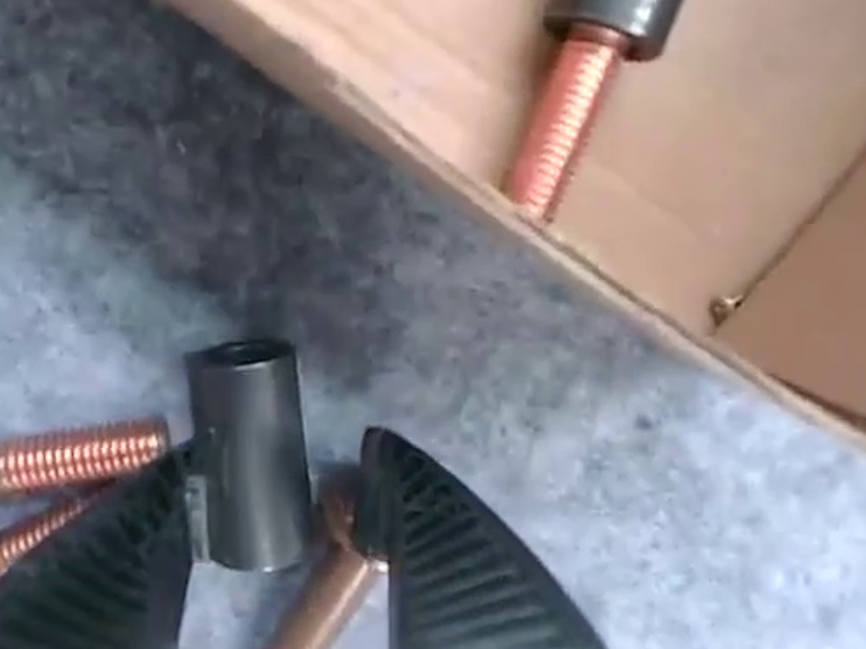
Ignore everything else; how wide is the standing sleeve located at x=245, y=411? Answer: roughly 1.7 centimetres
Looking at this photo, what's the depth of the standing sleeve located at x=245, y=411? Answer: roughly 10.9 centimetres
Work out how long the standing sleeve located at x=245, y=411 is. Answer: roughly 3.3 centimetres
